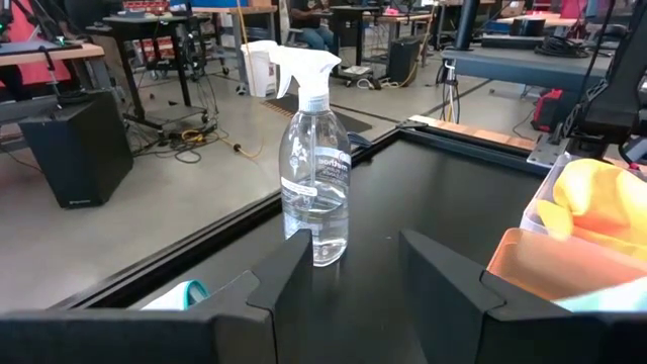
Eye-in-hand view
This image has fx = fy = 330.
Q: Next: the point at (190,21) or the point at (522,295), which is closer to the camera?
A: The point at (522,295).
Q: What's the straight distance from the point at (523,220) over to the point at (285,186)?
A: 28.7 cm.
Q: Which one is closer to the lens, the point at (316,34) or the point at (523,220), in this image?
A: The point at (523,220).
